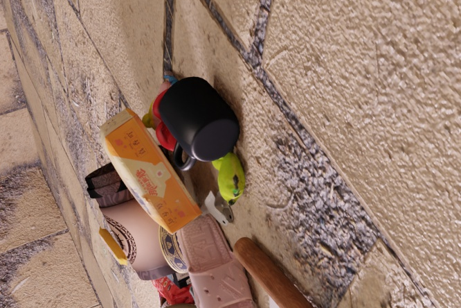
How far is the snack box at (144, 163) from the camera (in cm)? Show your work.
Endpoints: (109, 119), (183, 227)
Physical span ≈ 22.0 cm
Span in the image = √((183 − 109)² + (227 − 119)²) = 131 px
Focal length ≈ 640 px
Distance from the camera = focal length × physical span ÷ span in the image = 640 × 22.0 ÷ 131 = 107.5 cm
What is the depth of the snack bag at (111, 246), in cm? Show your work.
Endpoints: (101, 227), (126, 265)
Physical span ≈ 8.7 cm
Span in the image = √((126 − 101)² + (265 − 227)²) = 45 px
Distance from the camera = focal length × physical span ÷ span in the image = 640 × 8.7 ÷ 45 = 123.7 cm
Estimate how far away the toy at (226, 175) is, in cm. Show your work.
Endpoints: (222, 157), (234, 204)
Physical span ≈ 7.0 cm
Span in the image = √((234 − 222)² + (204 − 157)²) = 49 px
Distance from the camera = focal length × physical span ÷ span in the image = 640 × 7.0 ÷ 49 = 91.4 cm
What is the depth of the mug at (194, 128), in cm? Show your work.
Endpoints: (185, 77), (213, 161)
Physical span ≈ 12.2 cm
Span in the image = √((213 − 185)² + (161 − 77)²) = 89 px
Distance from the camera = focal length × physical span ÷ span in the image = 640 × 12.2 ÷ 89 = 87.7 cm
